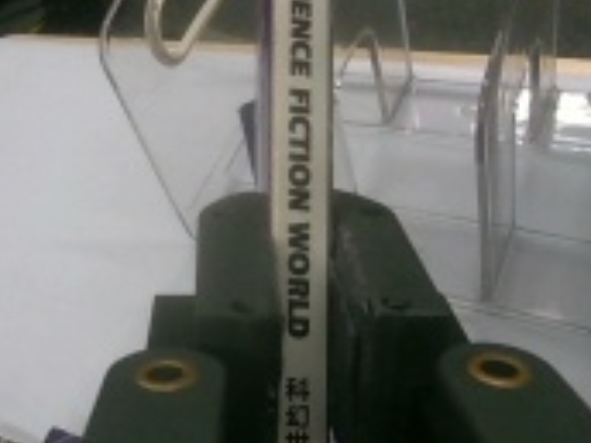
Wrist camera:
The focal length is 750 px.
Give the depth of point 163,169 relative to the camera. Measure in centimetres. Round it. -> 37
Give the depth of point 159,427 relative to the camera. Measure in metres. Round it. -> 0.06
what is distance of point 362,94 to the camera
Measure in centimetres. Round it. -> 45
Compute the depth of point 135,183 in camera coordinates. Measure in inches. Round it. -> 18
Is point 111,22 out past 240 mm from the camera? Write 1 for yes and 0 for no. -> 1
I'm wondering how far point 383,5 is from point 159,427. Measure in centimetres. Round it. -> 39
